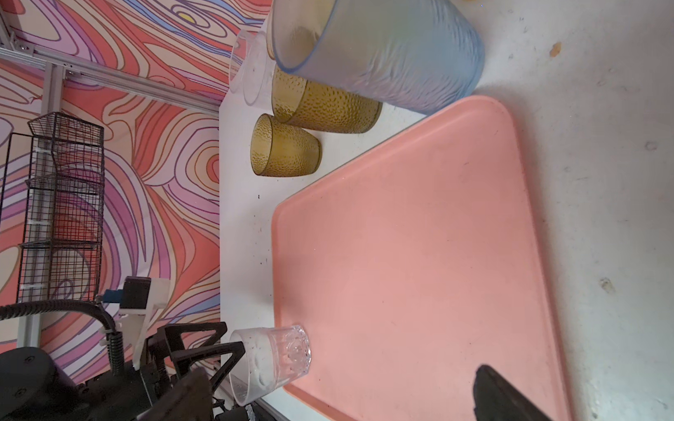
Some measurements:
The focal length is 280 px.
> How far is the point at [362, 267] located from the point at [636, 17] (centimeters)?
25.8
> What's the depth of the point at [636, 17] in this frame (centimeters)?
15.2
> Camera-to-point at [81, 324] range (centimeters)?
63.5
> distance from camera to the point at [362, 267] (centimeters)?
30.7
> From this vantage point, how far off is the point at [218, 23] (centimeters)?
65.9
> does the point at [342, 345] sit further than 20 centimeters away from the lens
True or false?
true
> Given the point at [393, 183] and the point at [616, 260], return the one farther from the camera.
point at [393, 183]
